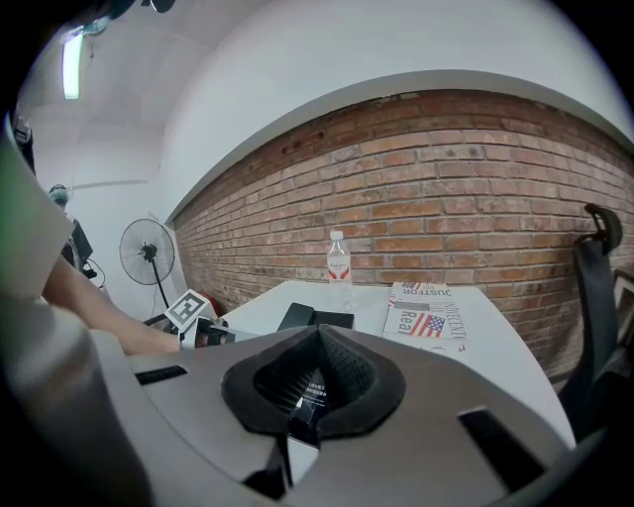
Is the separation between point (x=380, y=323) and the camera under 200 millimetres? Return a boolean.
False
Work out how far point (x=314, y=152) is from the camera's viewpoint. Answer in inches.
21.9 inches.
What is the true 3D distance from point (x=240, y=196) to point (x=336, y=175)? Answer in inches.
24.4 inches.
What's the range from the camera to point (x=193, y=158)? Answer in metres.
0.806 metres.
